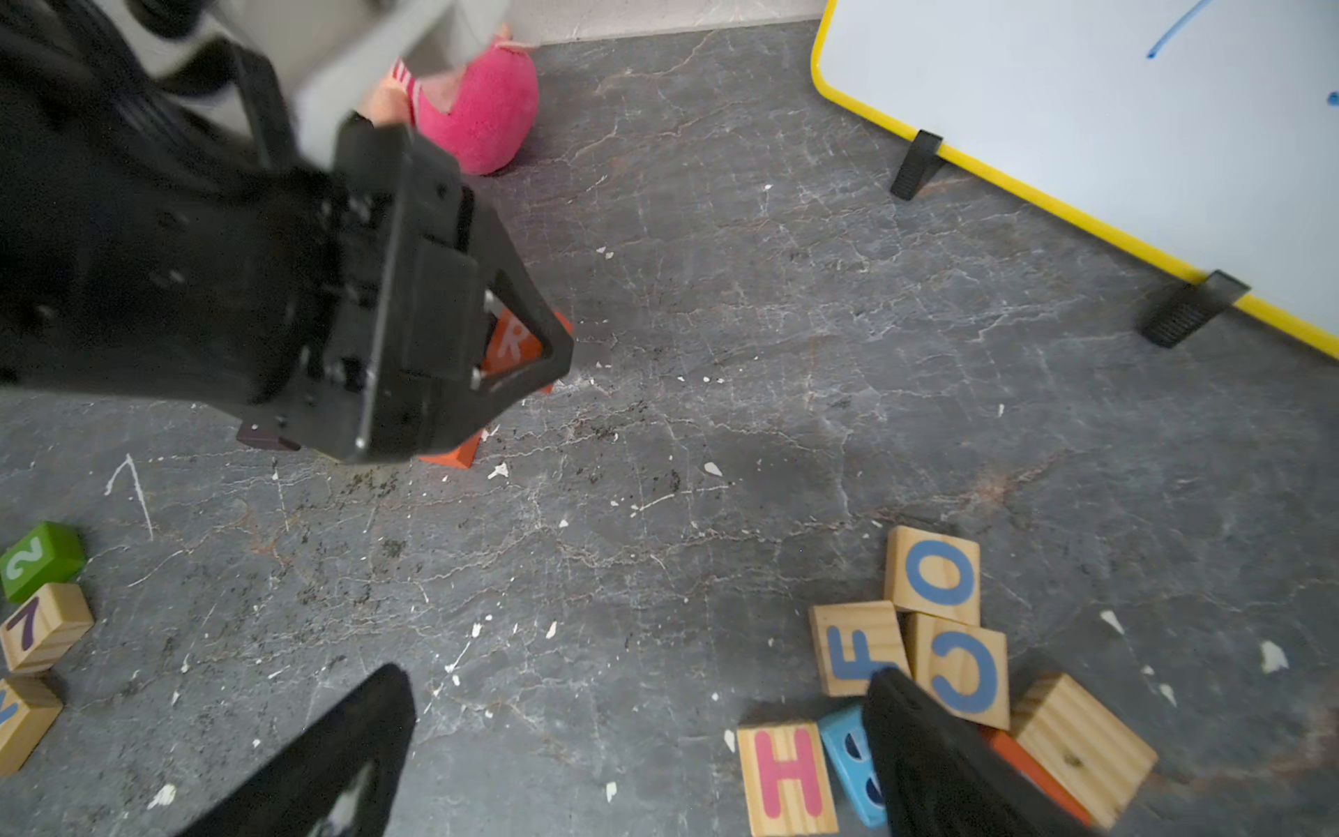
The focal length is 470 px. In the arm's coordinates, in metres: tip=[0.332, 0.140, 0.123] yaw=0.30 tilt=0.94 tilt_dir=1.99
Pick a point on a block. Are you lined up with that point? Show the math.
Block: pixel (1085, 748)
Spot straight below the gripper: (691, 679)
Offset right in the picture ≈ 0.132 m
Offset up in the picture ≈ -0.018 m
Picture right, in the arm's axes = (cos(yaw), sin(yaw)) = (cos(0.30), sin(0.30)) = (0.955, 0.296)
Picture up, in the arm's axes = (-sin(yaw), cos(yaw)) = (-0.296, 0.955)
Move = offset right · picture right + offset up · picture up = 0.132 · (0.955, 0.296) + (-0.018) · (-0.296, 0.955) = (0.131, 0.022) m
Goal = tip + move = (0.332, 0.140) + (0.131, 0.022) = (0.463, 0.162) m
Length of the move = √(0.131² + 0.022²) = 0.133 m
Lined up (within 0.02 m)? 0.133 ≥ 0.02, so no
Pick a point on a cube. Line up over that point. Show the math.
Cube: pixel (932, 582)
Spot straight below the gripper: (691, 679)
Offset right in the picture ≈ 0.097 m
Offset up in the picture ≈ 0.032 m
Picture right, in the arm's axes = (cos(yaw), sin(yaw)) = (cos(0.30), sin(0.30)) = (0.955, 0.296)
Picture up, in the arm's axes = (-sin(yaw), cos(yaw)) = (-0.296, 0.955)
Move = offset right · picture right + offset up · picture up = 0.097 · (0.955, 0.296) + 0.032 · (-0.296, 0.955) = (0.083, 0.059) m
Goal = tip + move = (0.332, 0.140) + (0.083, 0.059) = (0.415, 0.199) m
Length of the move = √(0.083² + 0.059²) = 0.102 m
Lined up already (within 0.02 m)? 0.102 ≥ 0.02, so no
